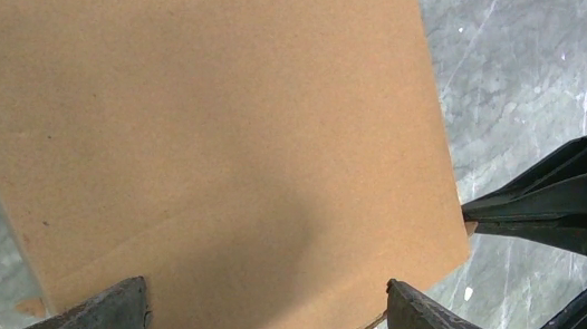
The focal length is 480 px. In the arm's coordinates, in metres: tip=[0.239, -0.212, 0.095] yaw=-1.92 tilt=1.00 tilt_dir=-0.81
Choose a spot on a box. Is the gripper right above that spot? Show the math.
Box: at (194, 100)
Spot straight below the gripper: (227, 279)
Error right in the picture ~ -0.012 m
Error up in the picture ~ 0.060 m
Picture right, in the arm's axes = (cos(yaw), sin(yaw)) = (cos(-1.92), sin(-1.92)) = (-0.342, -0.940)
Picture up, in the arm's axes = (-sin(yaw), cos(yaw)) = (0.940, -0.342)
Move = error right * picture right + error up * picture up = -0.012 * (-0.342, -0.940) + 0.060 * (0.940, -0.342) = (0.061, -0.009) m
Target = tip + move = (0.239, -0.212) + (0.061, -0.009) = (0.300, -0.221) m
Length of the move = sqrt(0.061**2 + (-0.009)**2) = 0.062 m
Lined up (within 0.02 m)? 0.062 >= 0.02, so no
